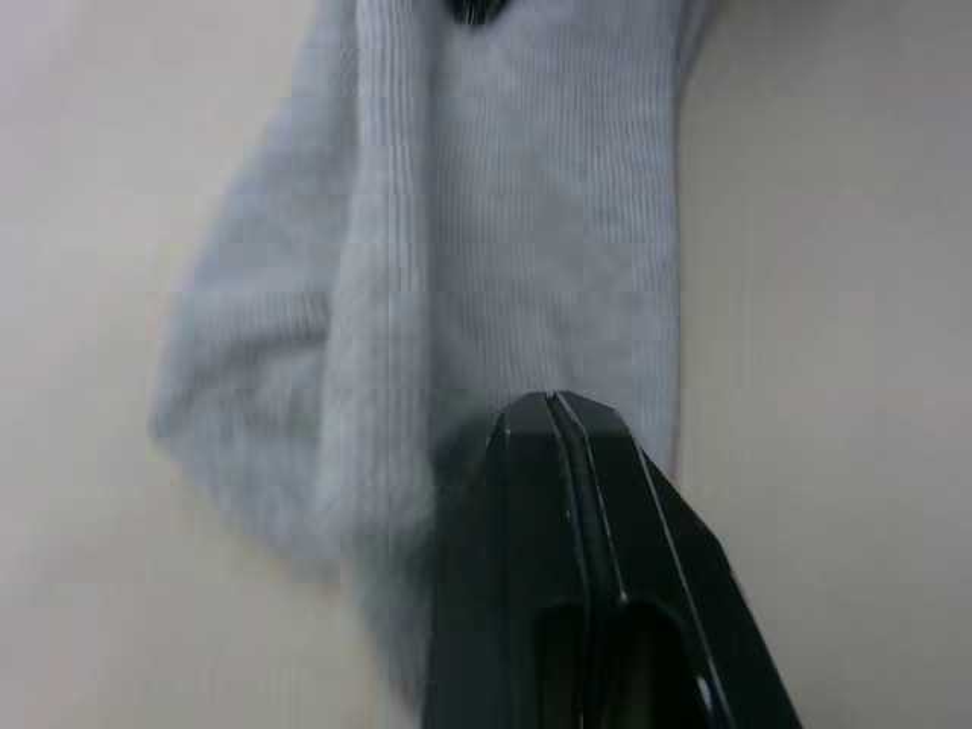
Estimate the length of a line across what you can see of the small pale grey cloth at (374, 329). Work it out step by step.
Physical size ≈ 8.5 cm
Edges: (179, 314), (677, 354)
Size in pixels = √((677 - 179)² + (354 - 314)²) = 500 px
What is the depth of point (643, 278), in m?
0.10
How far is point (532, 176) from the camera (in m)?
0.11
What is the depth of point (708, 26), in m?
0.13
